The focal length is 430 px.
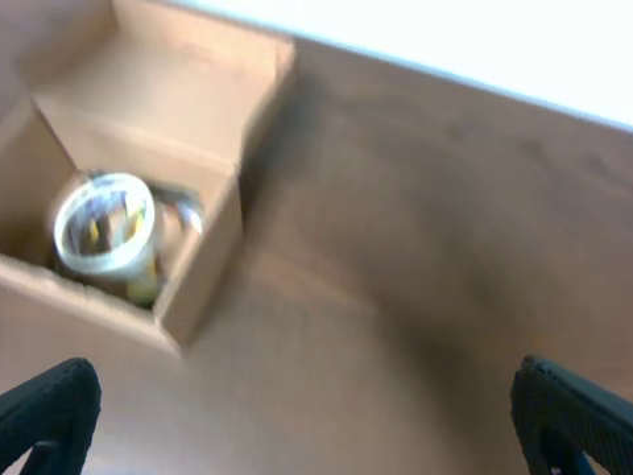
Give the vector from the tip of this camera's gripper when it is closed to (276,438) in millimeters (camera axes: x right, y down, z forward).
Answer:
(-29, 129, 252)

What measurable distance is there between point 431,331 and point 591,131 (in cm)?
35.2

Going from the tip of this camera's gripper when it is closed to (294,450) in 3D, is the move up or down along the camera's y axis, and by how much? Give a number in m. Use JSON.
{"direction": "down", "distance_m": 0.138}

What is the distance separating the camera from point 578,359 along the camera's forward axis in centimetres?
40.6

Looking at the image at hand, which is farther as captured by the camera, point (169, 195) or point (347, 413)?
point (169, 195)

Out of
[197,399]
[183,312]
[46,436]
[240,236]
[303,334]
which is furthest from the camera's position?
[240,236]

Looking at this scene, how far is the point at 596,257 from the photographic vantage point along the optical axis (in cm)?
45.9

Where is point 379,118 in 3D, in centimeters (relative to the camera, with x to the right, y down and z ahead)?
(7.5, -14.3, 51.6)

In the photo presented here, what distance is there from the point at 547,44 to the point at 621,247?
244mm

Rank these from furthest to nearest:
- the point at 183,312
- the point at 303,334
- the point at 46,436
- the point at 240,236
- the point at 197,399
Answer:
1. the point at 240,236
2. the point at 303,334
3. the point at 197,399
4. the point at 183,312
5. the point at 46,436

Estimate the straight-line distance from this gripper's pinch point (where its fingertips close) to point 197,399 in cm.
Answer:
29.4

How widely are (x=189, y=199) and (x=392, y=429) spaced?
272mm

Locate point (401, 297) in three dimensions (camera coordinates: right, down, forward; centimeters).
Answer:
(8.1, 5.8, 41.5)

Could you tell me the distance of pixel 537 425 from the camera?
8.7 centimetres

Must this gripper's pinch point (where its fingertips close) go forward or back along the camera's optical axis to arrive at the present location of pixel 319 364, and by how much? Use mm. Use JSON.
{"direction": "forward", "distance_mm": 283}

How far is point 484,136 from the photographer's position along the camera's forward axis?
52.0 centimetres

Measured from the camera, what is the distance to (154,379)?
1.170 ft

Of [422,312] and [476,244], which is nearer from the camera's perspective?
[422,312]

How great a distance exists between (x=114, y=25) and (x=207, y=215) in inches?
9.86

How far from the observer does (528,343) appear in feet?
1.34

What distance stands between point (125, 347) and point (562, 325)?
40.7 cm

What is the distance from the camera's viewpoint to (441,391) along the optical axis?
1.244 feet

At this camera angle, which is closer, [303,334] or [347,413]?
[347,413]

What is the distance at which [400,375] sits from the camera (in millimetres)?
382

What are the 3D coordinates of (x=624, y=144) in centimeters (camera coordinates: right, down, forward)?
(38.0, -11.5, 53.9)

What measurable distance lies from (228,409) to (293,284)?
0.12 metres

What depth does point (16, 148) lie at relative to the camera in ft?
1.15
